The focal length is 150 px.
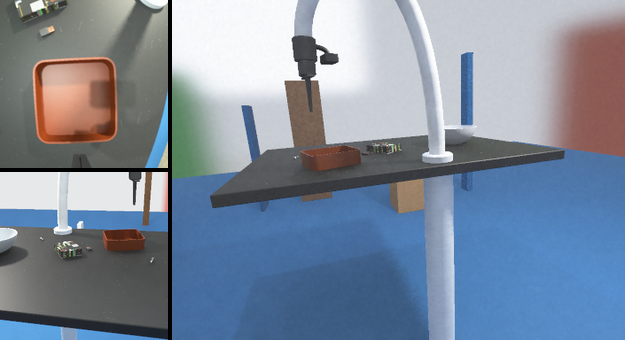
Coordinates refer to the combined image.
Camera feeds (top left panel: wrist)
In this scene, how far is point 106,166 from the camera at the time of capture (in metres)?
0.30

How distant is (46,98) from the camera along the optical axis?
0.29m

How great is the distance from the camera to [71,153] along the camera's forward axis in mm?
292

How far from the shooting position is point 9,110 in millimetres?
284

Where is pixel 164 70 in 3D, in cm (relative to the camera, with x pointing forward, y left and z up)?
(30.5, -18.7, 3.2)

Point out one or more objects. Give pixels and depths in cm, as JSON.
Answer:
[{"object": "tray", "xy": [75, 100], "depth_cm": 29.0}, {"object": "plug", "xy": [46, 31], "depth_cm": 28.1}]

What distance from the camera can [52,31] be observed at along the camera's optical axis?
0.29 metres

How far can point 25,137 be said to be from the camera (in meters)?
0.29

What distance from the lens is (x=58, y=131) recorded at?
287mm

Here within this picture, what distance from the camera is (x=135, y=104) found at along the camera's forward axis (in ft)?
0.99
